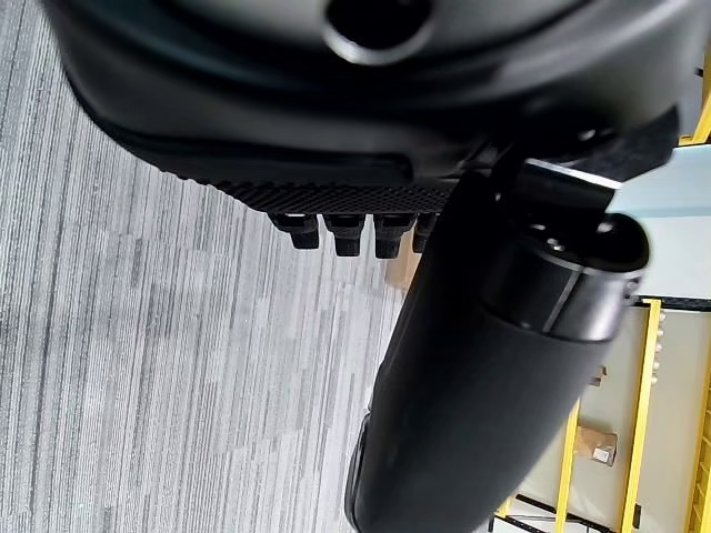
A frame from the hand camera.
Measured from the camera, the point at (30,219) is 468 mm away.
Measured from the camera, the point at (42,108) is 465 mm away.
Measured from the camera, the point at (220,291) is 722 mm away.
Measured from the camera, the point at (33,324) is 482 mm away.
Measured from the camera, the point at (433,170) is 60 mm away.
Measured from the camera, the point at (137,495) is 628 mm away.
